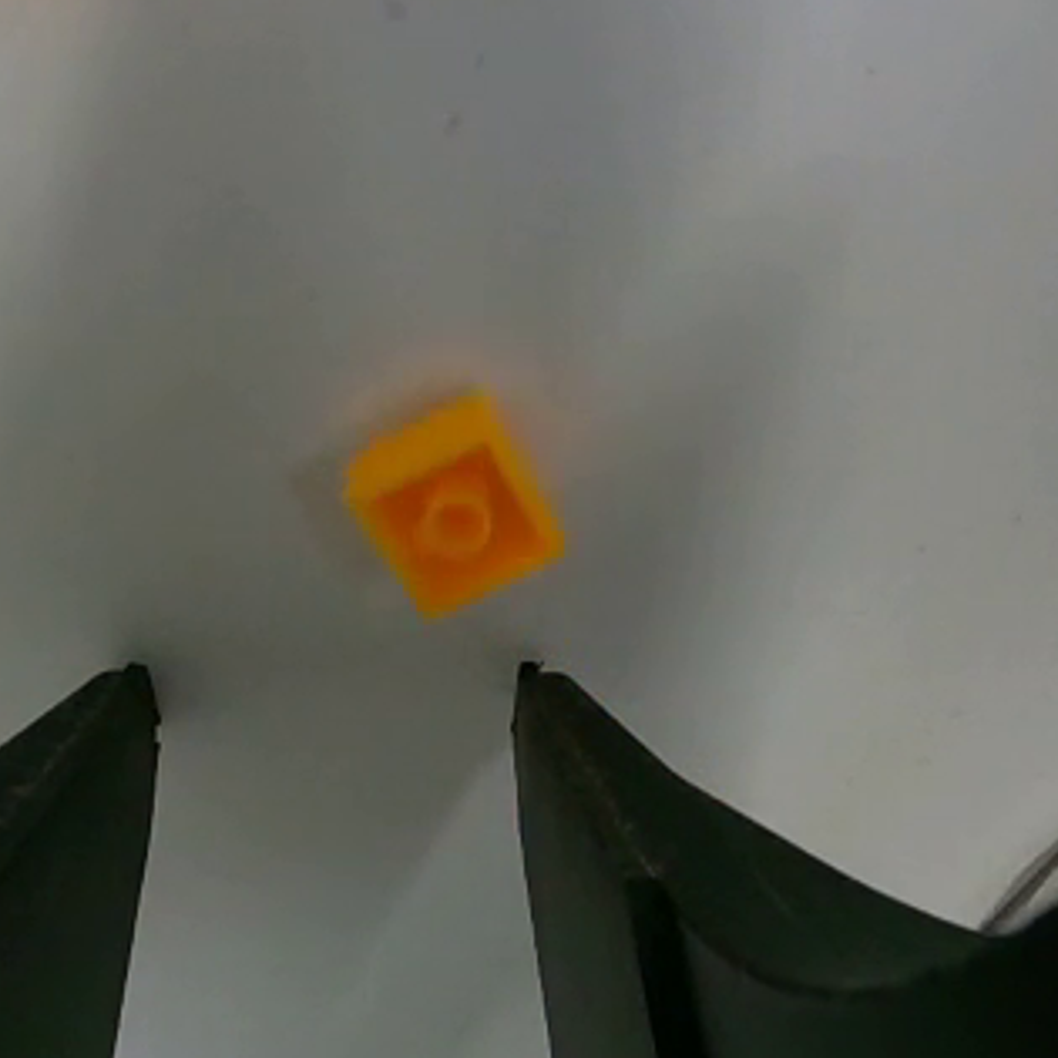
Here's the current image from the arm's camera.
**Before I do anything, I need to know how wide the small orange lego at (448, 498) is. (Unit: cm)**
Roughly 1.8 centimeters.

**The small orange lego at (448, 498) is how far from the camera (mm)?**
The depth is 132 millimeters.

